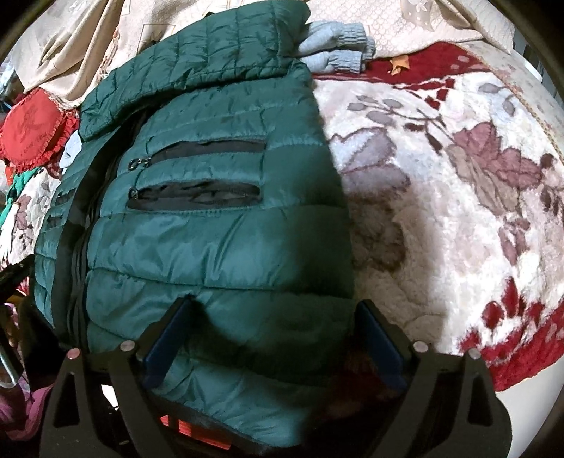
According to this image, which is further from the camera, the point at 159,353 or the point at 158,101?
the point at 158,101

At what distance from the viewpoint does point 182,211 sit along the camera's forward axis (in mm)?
122

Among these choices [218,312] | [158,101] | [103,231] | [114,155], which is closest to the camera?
[218,312]

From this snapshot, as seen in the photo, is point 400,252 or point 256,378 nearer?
point 256,378

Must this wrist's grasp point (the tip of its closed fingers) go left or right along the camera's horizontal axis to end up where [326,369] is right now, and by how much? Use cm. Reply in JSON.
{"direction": "right", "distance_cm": 2.3}

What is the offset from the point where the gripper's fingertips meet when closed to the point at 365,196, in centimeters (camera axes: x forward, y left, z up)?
(0.3, -6.0, 6.5)

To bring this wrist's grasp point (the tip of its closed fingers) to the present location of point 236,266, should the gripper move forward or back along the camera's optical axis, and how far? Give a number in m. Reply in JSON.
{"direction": "back", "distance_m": 0.025}

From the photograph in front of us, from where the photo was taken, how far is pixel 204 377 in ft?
0.30

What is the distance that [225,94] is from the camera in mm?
184

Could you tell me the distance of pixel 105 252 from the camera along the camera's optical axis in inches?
5.07

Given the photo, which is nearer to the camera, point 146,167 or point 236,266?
point 236,266

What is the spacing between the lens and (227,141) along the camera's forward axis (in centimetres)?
14.3

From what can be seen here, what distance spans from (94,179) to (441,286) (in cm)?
33.7

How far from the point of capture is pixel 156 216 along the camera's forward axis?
12.5cm

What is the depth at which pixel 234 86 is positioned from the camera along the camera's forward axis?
197 mm

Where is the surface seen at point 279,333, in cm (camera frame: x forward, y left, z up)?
(9.0, -0.3, -4.1)

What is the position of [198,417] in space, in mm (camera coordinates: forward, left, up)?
(87, 42, -101)

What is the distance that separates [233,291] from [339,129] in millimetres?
158

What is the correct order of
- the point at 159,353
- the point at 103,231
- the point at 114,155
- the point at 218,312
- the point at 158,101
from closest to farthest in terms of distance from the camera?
the point at 159,353 → the point at 218,312 → the point at 103,231 → the point at 114,155 → the point at 158,101

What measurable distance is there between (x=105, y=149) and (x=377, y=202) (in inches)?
11.51

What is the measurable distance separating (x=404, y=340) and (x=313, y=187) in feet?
0.29

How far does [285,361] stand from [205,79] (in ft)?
0.95

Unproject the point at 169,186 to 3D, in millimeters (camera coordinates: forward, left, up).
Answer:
(136, 72, 37)

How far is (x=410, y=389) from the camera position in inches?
1.74

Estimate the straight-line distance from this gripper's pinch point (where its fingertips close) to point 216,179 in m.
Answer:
0.08

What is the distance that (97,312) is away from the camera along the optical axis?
121 millimetres
